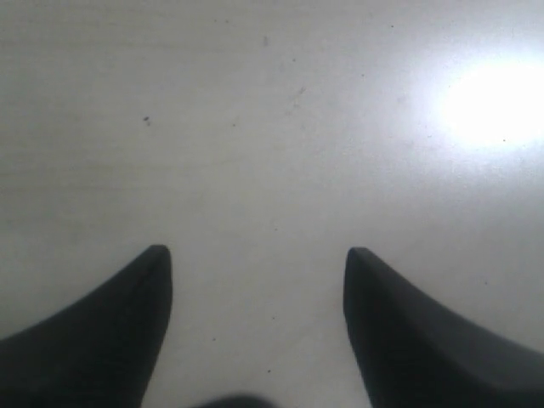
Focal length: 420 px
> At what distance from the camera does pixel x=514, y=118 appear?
13.3 in
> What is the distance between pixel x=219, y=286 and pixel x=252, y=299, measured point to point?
0.7 in
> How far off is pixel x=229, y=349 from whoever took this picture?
6.2 in
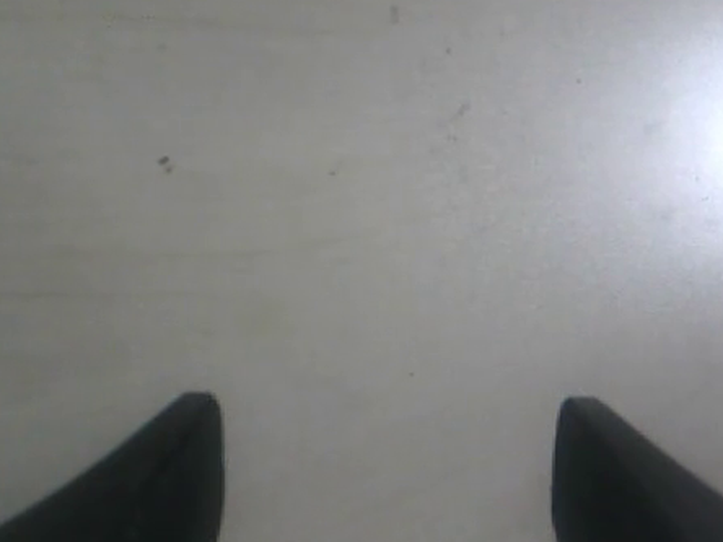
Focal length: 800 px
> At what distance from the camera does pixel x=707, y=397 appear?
9.7 in
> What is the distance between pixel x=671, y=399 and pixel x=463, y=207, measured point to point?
4.0 in
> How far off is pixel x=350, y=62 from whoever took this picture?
6.5 in
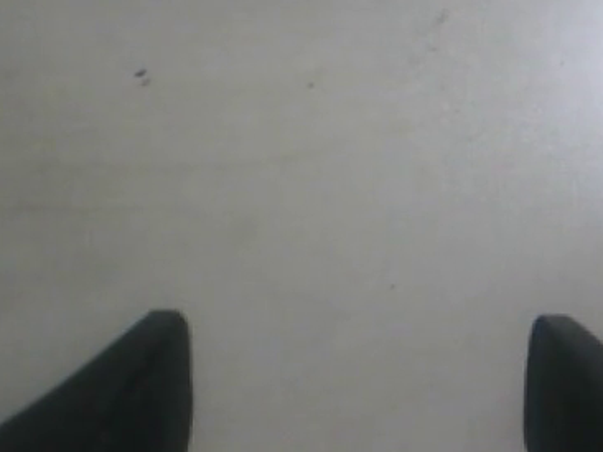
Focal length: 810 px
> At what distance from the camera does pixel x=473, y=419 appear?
7.4 in
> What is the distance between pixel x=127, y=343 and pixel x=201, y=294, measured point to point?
1.7 in
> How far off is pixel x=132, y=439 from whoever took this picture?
3.7 in
